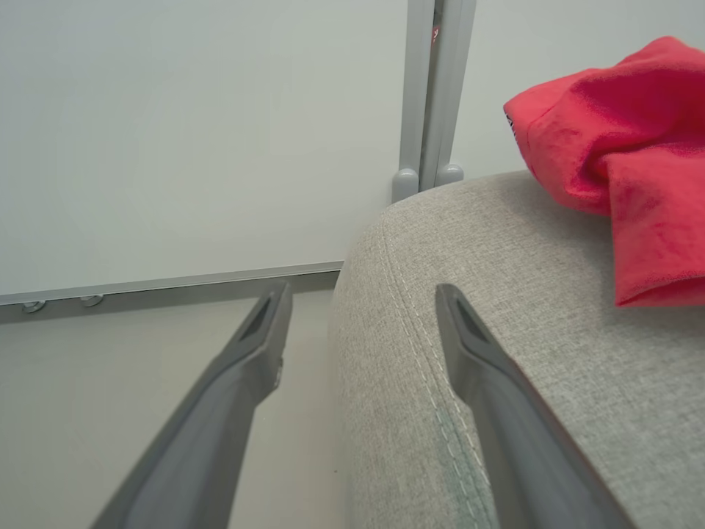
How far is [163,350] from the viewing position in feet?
1.985

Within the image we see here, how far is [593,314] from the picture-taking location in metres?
0.145

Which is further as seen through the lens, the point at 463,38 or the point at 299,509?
the point at 463,38

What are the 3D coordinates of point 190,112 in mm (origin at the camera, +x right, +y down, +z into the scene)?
(-211, -199, 476)

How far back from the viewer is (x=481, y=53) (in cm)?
48.3

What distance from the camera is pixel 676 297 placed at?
4.65 inches

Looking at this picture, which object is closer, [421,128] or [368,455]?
[368,455]

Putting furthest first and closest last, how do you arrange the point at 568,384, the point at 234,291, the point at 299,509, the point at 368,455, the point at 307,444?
the point at 234,291
the point at 307,444
the point at 299,509
the point at 368,455
the point at 568,384

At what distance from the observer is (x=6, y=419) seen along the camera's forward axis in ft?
1.625

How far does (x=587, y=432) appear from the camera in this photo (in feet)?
0.366

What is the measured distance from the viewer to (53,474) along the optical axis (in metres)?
0.433

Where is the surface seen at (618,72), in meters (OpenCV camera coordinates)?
(0.117, -0.085, 0.158)

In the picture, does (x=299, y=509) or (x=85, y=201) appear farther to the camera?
(x=85, y=201)

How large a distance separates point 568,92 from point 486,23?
14.58 inches

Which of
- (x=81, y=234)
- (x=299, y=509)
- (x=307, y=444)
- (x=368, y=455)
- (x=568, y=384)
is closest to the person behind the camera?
(x=568, y=384)

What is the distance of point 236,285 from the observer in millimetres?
737

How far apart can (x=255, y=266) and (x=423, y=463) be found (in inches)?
20.95

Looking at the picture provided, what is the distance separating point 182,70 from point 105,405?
486 millimetres

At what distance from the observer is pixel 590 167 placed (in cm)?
17.0

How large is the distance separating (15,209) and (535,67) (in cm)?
77.0

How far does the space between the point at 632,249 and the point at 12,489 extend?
684 millimetres

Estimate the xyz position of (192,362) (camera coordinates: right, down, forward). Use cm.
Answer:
(-26.8, 16.4, 58.4)

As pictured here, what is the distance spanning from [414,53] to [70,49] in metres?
0.414
